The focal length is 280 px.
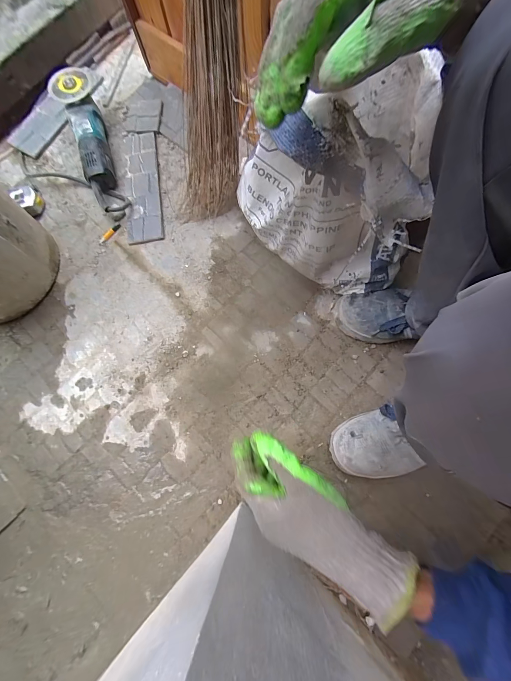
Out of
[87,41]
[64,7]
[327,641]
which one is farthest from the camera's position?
[87,41]

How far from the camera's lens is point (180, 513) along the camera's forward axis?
476 millimetres

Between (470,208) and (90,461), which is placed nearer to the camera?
(470,208)

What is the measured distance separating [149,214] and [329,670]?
765 millimetres

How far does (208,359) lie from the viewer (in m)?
0.54

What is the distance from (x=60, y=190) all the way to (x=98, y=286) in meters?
0.28

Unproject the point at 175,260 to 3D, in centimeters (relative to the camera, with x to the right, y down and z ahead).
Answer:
(-17.3, -17.3, 60.3)

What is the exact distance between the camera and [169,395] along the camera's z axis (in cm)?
53.0

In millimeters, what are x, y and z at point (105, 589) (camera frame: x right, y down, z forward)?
(-243, 404, 452)

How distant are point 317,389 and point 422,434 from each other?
0.36 metres

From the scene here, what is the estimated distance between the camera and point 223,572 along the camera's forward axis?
266 mm

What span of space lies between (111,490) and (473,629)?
19.86 inches

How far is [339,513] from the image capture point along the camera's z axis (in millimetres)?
243

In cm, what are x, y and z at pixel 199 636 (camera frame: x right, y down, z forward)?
(-3.8, 19.9, 18.7)

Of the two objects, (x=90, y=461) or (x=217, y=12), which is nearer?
(x=217, y=12)

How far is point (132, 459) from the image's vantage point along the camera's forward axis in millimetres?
501

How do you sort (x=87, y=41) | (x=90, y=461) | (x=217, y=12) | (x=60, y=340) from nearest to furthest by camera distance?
(x=217, y=12)
(x=90, y=461)
(x=60, y=340)
(x=87, y=41)

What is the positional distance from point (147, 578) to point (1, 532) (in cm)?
26.8

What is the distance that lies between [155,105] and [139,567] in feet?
3.24

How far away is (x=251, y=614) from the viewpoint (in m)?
0.24

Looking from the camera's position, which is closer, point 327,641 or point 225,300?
point 327,641

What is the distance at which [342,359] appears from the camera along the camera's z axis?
1.752ft

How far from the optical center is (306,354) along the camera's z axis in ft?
1.77
